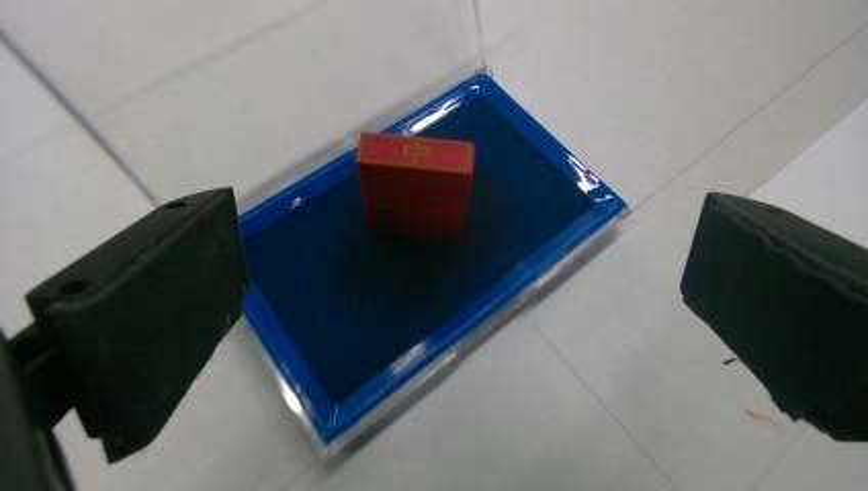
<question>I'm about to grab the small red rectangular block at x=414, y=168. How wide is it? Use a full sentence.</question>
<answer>Side to side, the width of the small red rectangular block at x=414, y=168 is about 3.1 cm.</answer>
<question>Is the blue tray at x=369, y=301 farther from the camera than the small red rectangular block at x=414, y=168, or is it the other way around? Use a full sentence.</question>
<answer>Depth comparison of the blue tray at x=369, y=301 and the small red rectangular block at x=414, y=168: the farther is the blue tray.</answer>
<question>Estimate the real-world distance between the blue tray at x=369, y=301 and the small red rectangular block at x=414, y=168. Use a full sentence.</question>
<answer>Measured in 3D, the distance from the blue tray at x=369, y=301 to the small red rectangular block at x=414, y=168 is 5.0 cm.</answer>
